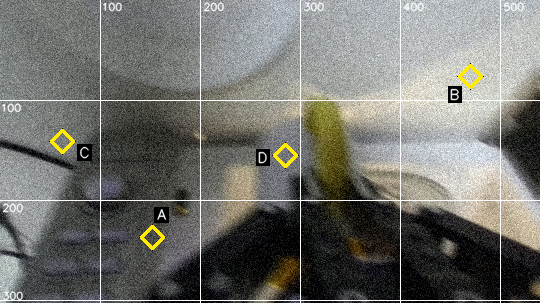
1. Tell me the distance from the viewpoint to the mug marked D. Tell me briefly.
19.7 cm, roughly.
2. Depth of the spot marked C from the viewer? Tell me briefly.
It's 32.5 cm away.
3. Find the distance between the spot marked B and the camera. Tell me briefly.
The camera is 28.5 cm from the spot marked B.
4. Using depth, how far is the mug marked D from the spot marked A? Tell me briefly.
Best guess: 12.4 cm.
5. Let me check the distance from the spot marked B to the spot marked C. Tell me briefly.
Straight line: 41.7 cm.
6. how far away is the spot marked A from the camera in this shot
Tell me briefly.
About 23.2 cm.
